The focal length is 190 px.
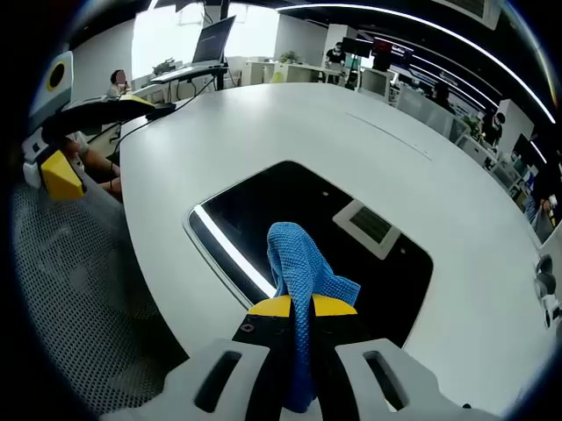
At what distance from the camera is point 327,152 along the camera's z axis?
0.29m

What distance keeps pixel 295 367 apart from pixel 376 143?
41.5 cm

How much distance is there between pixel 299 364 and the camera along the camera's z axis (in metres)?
0.07

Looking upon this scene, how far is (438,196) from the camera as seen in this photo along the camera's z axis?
262 mm

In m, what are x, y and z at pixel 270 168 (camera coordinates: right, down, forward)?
(-0.028, -0.057, 0.230)

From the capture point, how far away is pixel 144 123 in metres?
0.35

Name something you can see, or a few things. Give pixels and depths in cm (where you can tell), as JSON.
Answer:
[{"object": "mirror", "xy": [369, 281]}, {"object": "white counter", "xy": [290, 123], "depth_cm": 35.9}, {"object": "blue cleaning cloth", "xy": [303, 267], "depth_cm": 11.5}]

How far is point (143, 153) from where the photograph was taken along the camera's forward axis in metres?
0.25

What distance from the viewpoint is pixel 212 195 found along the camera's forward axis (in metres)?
0.19

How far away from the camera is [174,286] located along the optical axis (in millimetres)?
122

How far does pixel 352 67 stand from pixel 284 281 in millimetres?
4089

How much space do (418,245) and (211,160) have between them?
0.29 meters

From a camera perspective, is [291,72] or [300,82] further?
[300,82]

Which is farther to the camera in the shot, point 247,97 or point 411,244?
point 247,97

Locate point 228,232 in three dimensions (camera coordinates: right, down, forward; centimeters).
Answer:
(-5.7, 1.7, 15.9)

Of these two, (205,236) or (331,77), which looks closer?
(205,236)

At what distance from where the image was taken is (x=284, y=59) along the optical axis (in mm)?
3104

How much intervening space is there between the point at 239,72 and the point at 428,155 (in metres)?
4.93
